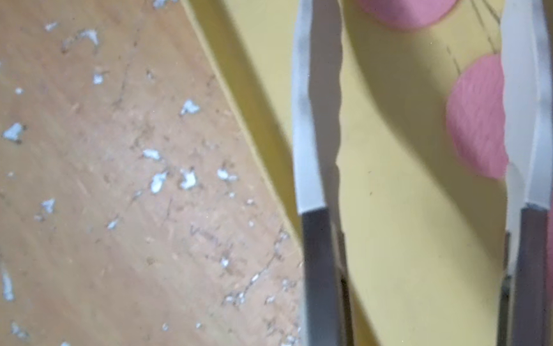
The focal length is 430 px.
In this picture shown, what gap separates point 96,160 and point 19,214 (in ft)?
0.122

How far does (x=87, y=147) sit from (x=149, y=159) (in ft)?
0.080

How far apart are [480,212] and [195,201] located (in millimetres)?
111

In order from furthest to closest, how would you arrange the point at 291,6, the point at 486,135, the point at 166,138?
the point at 166,138, the point at 291,6, the point at 486,135

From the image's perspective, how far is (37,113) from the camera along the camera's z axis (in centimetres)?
20.3

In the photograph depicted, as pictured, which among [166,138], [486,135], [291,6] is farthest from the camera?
[166,138]

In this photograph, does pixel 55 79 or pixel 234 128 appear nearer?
pixel 234 128

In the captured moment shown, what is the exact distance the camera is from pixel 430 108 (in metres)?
0.152

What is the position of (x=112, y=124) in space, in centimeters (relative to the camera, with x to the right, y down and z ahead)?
(-5.8, -1.7, 19.4)

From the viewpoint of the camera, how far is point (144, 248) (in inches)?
7.64

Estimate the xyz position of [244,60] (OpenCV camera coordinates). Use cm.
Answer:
(-0.9, -3.9, 17.3)

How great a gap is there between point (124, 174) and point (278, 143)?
0.205ft

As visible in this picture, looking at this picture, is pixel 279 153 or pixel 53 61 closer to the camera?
pixel 279 153

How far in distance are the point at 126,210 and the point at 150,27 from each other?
66mm

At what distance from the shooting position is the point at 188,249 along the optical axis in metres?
0.188

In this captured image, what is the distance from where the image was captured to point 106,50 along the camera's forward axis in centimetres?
19.2

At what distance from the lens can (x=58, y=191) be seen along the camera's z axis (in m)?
0.203

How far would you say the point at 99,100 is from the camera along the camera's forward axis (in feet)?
0.638

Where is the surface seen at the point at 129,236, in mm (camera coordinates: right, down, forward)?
(-53, 24, 196)

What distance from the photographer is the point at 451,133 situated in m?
0.149

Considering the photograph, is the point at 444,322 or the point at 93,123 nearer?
the point at 444,322

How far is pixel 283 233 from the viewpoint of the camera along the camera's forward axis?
176 mm
